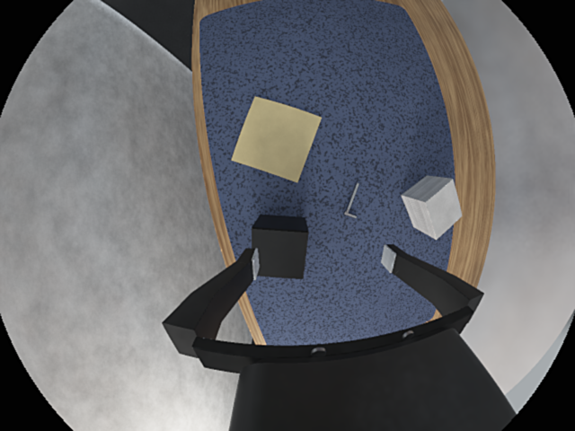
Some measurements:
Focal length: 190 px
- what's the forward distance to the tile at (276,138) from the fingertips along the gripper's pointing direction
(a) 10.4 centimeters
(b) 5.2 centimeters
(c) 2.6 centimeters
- a
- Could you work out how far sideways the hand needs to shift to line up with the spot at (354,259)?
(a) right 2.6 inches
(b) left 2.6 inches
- a
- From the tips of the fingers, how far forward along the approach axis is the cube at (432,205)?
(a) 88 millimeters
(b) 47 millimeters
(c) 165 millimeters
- b
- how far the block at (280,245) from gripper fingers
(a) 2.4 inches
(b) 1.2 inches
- a
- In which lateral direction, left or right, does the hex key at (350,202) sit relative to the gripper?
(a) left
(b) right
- b
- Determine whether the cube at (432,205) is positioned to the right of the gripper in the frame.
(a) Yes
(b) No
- a
